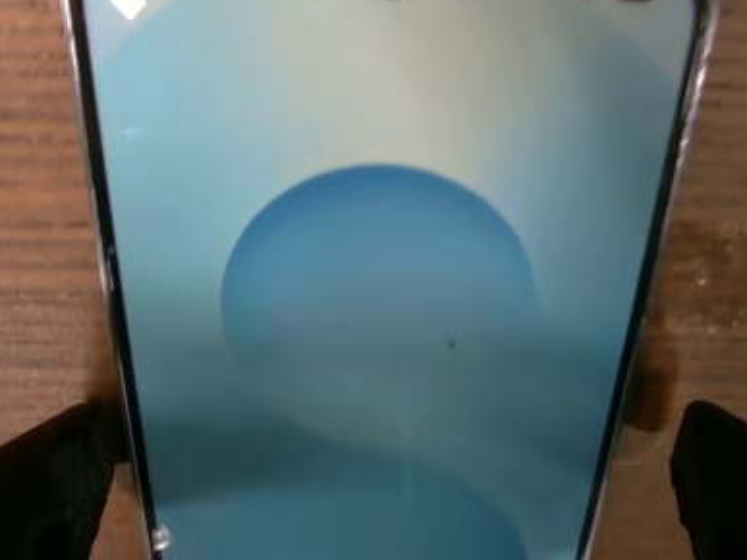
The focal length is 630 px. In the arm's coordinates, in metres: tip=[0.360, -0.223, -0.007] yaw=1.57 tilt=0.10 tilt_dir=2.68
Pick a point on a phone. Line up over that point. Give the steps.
Phone: at (388, 97)
Spot straight below the gripper: (390, 434)
Offset right in the image ≈ -0.001 m
Offset up in the image ≈ 0.052 m
Image right, in the arm's axes = (cos(yaw), sin(yaw)) = (cos(1.57), sin(1.57)) = (0.001, 1.000)
Image up, in the arm's axes = (-sin(yaw), cos(yaw)) = (-1.000, 0.001)
Move = offset right · image right + offset up · image up = -0.001 · (0.001, 1.000) + 0.052 · (-1.000, 0.001) = (-0.052, -0.001) m
Goal = tip + move = (0.360, -0.223) + (-0.052, -0.001) = (0.308, -0.224) m
Distance to move = √((-0.052)² + (-0.001)²) = 0.052 m
Lined up before moving (within 0.02 m)? 0.052 ≥ 0.02, so no
